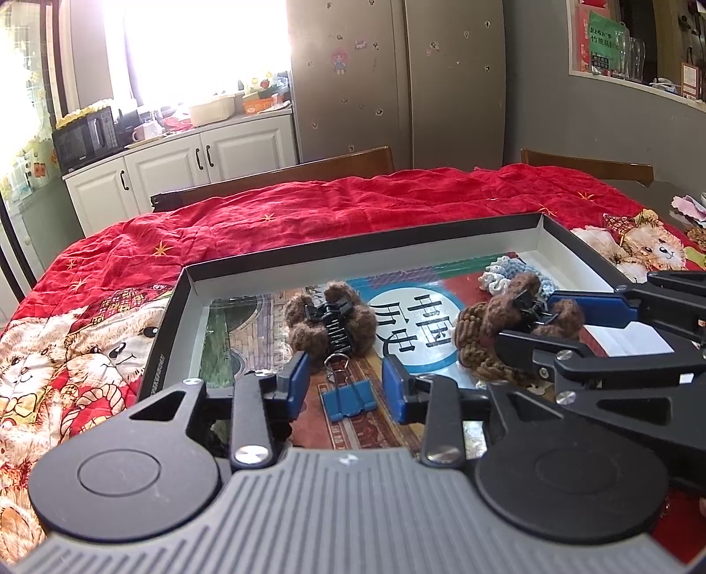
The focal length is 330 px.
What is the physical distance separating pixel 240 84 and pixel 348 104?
90.3 centimetres

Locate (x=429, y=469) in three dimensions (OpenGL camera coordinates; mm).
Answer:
(16, -37, -56)

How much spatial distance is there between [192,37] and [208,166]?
942 millimetres

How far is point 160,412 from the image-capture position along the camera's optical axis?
7.8 centimetres

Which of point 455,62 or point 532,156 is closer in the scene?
point 532,156

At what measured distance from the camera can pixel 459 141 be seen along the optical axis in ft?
4.145

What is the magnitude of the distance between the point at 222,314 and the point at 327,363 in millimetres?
104

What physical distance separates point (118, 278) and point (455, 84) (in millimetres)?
1339

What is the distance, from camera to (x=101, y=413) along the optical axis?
0.164 metres

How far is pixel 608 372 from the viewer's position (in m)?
0.087

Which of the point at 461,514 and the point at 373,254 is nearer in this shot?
the point at 461,514

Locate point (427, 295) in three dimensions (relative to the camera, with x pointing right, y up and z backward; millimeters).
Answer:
(57, -11, -237)

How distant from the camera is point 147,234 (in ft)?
1.201

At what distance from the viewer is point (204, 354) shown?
0.201 meters

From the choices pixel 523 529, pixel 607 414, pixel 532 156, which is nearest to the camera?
pixel 523 529

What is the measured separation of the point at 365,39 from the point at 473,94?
0.509 metres

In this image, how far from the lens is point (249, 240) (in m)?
0.340

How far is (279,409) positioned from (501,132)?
1.544 meters

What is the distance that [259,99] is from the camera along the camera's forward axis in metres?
1.480

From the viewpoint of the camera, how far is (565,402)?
0.280 ft

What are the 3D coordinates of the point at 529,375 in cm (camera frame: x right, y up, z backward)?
(9.7, -5.1, -15.4)

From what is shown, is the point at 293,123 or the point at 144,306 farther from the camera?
the point at 293,123

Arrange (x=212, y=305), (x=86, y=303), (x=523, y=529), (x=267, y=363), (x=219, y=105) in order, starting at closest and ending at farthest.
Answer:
(x=523, y=529) → (x=267, y=363) → (x=212, y=305) → (x=86, y=303) → (x=219, y=105)
